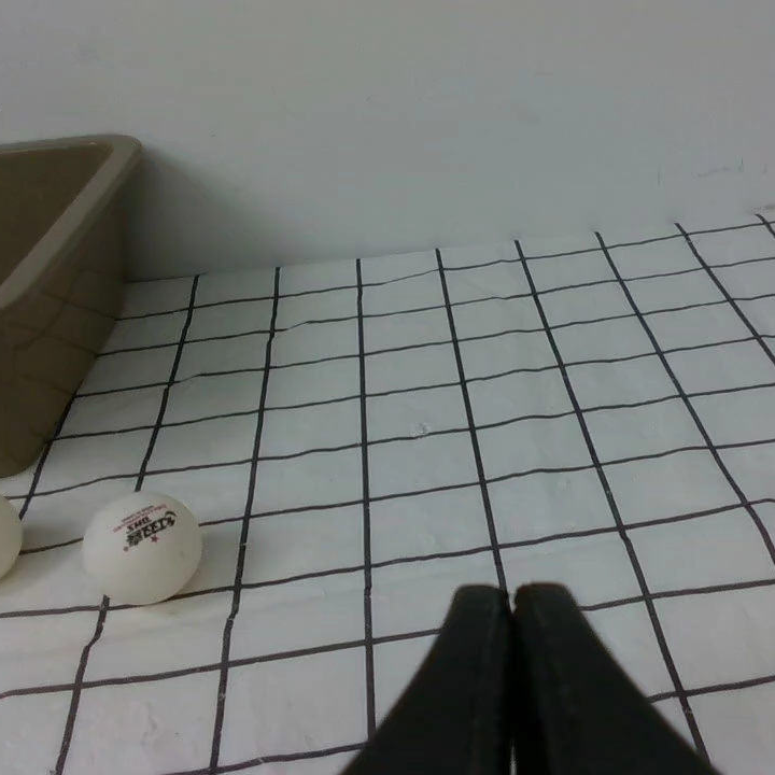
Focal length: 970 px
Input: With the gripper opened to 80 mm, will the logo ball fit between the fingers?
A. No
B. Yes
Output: B. Yes
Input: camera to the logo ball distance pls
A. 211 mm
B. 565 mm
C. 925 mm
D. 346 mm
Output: D. 346 mm
